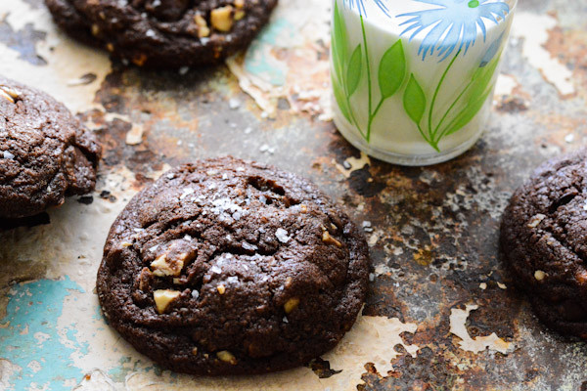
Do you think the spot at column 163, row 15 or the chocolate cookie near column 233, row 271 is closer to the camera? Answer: the chocolate cookie near column 233, row 271
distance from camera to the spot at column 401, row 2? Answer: 29.9 centimetres
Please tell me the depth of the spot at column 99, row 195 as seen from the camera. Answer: 34.6 centimetres
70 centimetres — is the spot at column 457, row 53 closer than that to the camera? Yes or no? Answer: yes
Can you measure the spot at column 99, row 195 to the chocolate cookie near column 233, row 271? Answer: 7.3 centimetres
